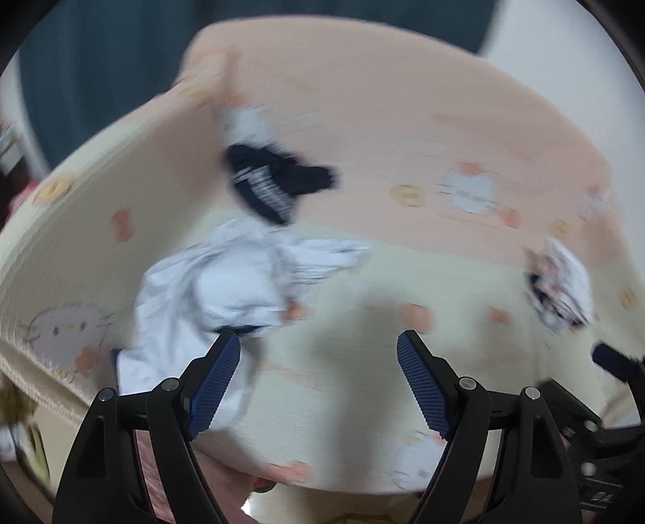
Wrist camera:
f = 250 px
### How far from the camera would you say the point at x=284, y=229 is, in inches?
16 inches

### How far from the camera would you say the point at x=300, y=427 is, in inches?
9 inches

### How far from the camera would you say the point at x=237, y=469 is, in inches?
7 inches

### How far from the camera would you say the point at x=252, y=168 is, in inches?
18 inches

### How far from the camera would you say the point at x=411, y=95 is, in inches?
17 inches

